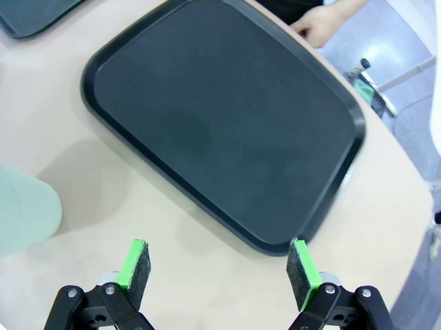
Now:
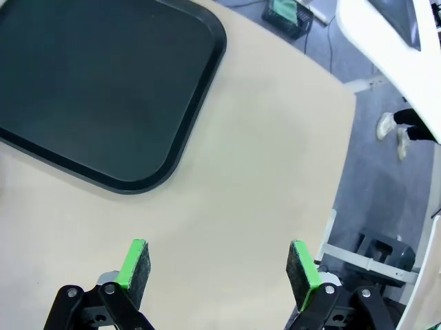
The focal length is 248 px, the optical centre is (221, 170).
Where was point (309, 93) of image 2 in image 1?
[407, 195]
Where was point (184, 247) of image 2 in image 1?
[291, 311]
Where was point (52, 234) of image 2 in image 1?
[170, 273]
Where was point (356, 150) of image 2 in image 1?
hidden
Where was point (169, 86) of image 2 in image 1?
[319, 164]
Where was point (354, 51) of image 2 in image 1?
[413, 146]
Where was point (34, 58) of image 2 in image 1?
[198, 85]
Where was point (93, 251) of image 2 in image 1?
[209, 300]
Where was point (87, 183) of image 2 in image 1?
[228, 233]
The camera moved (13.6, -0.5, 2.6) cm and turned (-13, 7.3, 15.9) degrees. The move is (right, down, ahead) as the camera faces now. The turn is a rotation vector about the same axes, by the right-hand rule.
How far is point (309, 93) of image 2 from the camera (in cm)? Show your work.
Same point in image 1: (407, 195)
Lens distortion: too large to triangulate
Estimated depth ~ 35.7 cm
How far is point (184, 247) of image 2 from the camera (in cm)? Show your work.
Same point in image 1: (291, 311)
Lens distortion: too large to triangulate
Estimated depth ~ 29.2 cm
